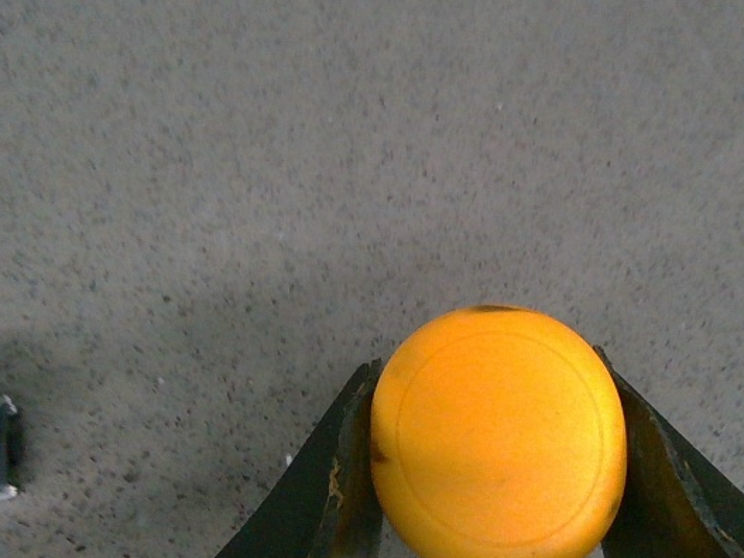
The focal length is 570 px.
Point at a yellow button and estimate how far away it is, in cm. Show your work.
Position in the image: (500, 445)
Opposite edges: (372, 444), (626, 444)
Apparent size = 626 - 372 = 254 px
True size ≈ 3.5 cm
Depth = focal length × true size / apparent size = 570 × 3.5 / 254 = 7.9 cm
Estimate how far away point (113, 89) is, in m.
0.250
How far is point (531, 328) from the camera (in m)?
0.085
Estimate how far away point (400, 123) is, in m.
0.280
